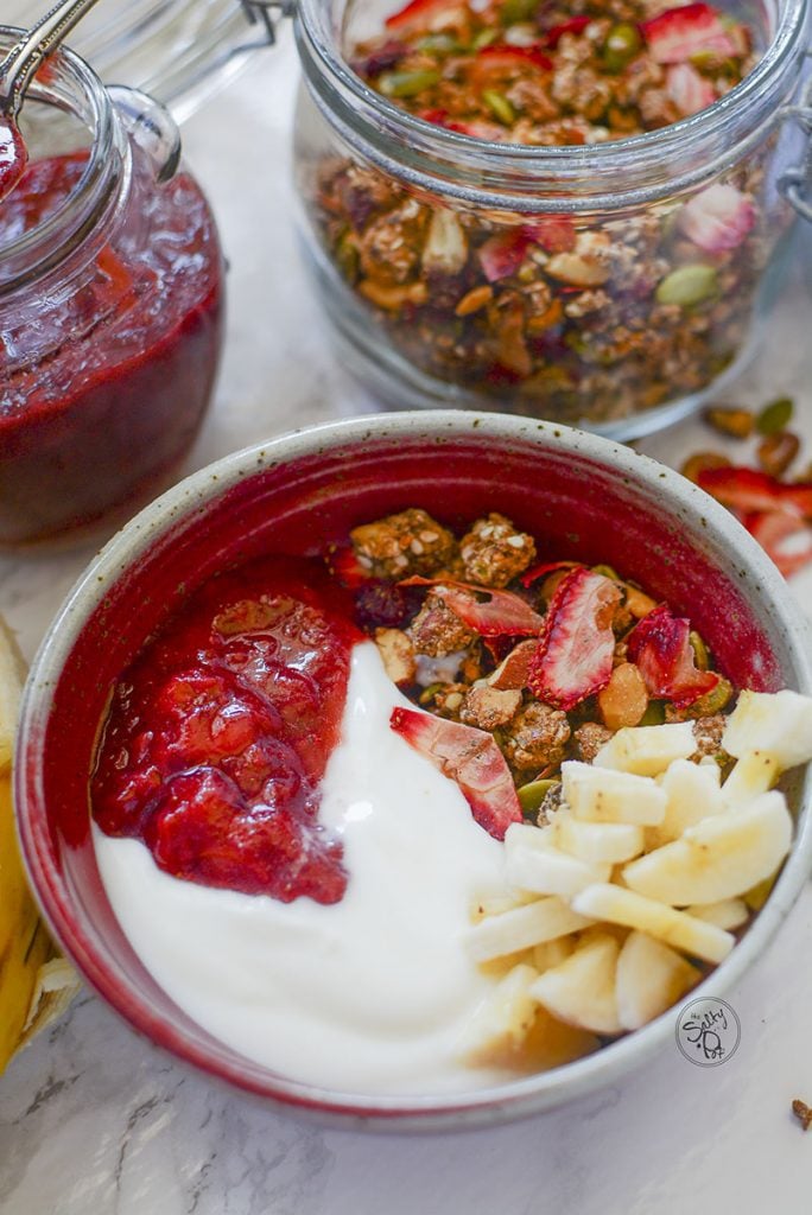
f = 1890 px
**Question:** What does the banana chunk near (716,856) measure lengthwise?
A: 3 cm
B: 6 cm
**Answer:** A

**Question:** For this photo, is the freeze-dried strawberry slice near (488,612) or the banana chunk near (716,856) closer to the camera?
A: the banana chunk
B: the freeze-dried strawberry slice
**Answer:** A

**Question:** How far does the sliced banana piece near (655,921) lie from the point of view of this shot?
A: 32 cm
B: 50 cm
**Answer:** A

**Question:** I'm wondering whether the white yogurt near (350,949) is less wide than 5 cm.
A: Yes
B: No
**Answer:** B

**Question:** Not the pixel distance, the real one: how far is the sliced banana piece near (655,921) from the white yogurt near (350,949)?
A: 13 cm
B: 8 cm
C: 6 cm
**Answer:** C

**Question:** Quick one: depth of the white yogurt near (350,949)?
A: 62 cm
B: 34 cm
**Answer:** B

